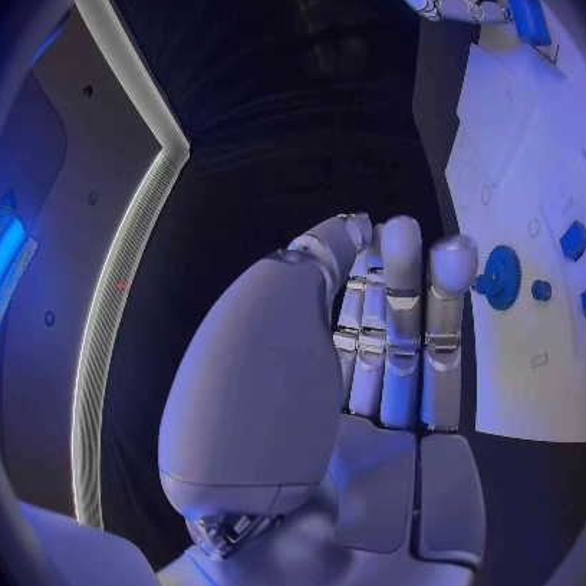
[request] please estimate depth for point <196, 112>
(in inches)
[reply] around 58.9in
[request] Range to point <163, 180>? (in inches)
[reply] around 60.4in
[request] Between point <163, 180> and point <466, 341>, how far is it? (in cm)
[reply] around 220.6cm
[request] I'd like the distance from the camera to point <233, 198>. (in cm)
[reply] around 114.8cm
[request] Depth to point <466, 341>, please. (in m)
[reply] around 0.242m
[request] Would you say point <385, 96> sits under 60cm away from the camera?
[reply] no
